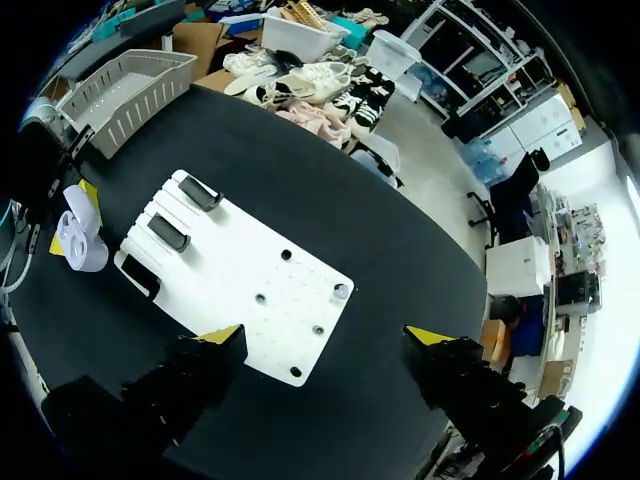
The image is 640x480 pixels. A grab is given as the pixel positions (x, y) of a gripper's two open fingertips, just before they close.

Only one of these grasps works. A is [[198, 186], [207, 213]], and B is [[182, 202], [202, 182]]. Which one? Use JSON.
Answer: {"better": "B", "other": "too_narrow"}

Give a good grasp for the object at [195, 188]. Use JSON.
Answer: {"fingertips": [[191, 212], [212, 186]]}

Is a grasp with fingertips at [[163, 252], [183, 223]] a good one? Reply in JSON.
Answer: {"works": true}

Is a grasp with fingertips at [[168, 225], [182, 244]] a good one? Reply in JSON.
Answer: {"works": false, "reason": "too_narrow"}

